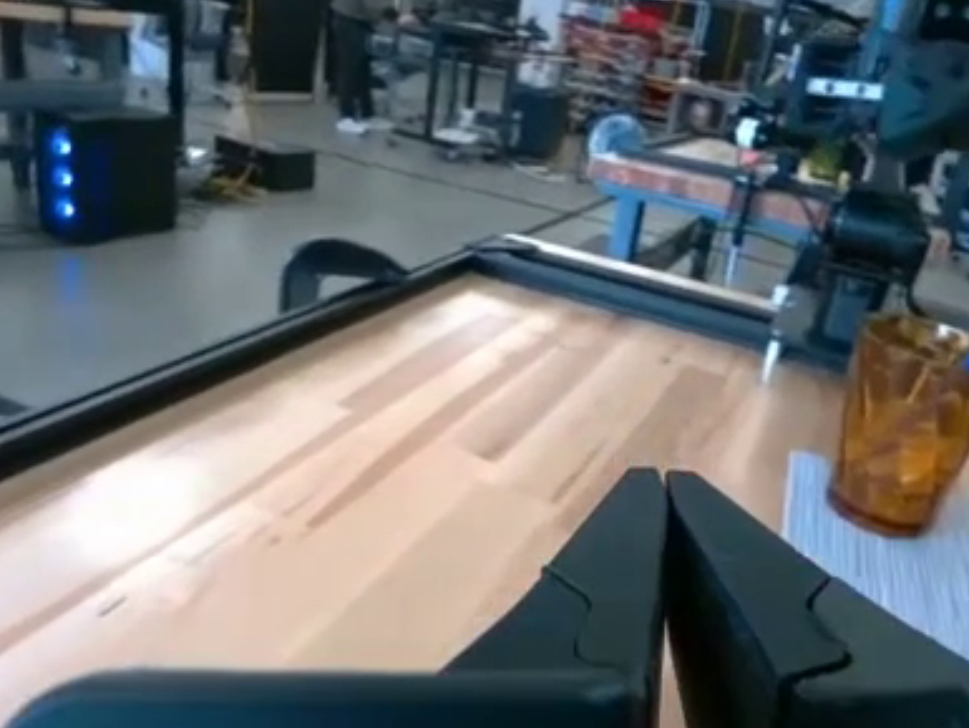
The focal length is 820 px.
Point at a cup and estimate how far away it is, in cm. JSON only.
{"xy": [922, 401], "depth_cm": 46.8}
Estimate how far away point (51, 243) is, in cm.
362.8
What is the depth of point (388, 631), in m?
0.357
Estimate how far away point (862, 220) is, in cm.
71.0
